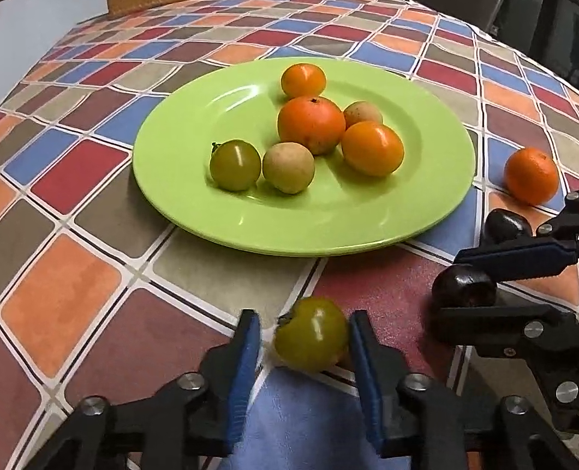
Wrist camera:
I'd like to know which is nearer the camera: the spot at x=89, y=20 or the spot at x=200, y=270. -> spot at x=200, y=270
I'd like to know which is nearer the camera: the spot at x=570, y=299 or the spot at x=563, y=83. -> spot at x=570, y=299
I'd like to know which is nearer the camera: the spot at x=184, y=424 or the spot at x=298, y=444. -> spot at x=184, y=424
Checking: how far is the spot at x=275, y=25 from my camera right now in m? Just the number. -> 0.429
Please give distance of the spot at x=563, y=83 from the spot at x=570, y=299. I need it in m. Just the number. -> 0.446
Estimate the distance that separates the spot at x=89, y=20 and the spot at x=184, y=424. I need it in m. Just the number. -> 1.058
